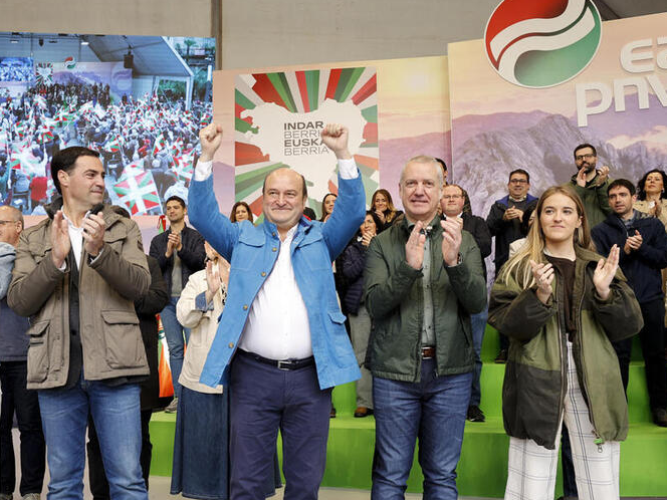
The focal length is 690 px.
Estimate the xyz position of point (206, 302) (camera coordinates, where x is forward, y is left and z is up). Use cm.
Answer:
(376, 70, -29)

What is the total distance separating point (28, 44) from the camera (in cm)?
848

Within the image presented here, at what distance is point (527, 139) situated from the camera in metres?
7.18

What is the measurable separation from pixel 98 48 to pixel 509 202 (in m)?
5.57

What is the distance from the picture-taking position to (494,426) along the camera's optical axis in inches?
191

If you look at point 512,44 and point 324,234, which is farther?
point 512,44

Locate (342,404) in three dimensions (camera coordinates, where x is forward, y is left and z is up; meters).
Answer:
(5.42, -0.06, -1.21)

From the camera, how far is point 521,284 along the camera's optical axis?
3.01 metres

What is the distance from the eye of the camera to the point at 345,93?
8.01 m

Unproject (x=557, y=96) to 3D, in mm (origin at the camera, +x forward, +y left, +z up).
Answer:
(7095, -2215, 1527)

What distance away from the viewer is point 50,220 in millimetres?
2654

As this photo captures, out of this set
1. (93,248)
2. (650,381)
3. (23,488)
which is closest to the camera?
(93,248)

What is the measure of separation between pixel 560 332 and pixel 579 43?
4.96m

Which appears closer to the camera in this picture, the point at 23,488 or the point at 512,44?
the point at 23,488

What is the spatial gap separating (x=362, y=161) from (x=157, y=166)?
2.57m

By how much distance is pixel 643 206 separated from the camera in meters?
6.02

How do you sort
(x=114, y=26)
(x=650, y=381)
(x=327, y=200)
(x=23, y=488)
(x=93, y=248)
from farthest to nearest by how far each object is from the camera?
1. (x=114, y=26)
2. (x=327, y=200)
3. (x=650, y=381)
4. (x=23, y=488)
5. (x=93, y=248)

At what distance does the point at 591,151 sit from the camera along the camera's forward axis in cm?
522

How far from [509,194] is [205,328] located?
3.30 metres

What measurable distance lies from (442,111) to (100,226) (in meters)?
5.88

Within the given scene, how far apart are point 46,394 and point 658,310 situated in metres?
4.12

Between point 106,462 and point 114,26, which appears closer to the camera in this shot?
point 106,462

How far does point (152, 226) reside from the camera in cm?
826
